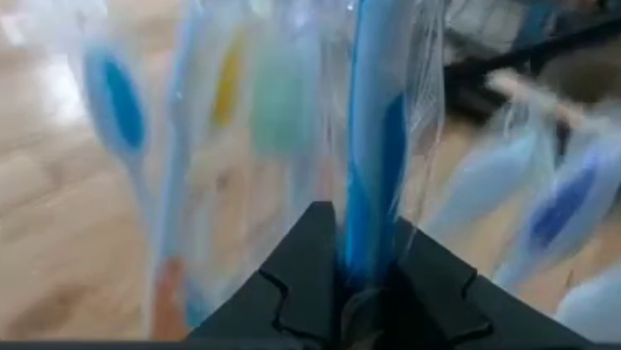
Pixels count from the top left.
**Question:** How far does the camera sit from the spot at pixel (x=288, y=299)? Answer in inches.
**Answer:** 2.6 inches.

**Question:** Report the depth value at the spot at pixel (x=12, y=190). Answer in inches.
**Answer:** 11.8 inches.

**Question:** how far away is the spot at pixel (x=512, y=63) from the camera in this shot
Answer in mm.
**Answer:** 490 millimeters.

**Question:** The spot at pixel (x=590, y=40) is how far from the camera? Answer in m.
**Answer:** 0.451 meters.

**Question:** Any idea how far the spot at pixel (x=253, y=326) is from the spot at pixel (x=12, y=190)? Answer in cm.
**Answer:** 28.8 centimeters.

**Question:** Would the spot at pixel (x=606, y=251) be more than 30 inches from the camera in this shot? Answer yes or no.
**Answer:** No.

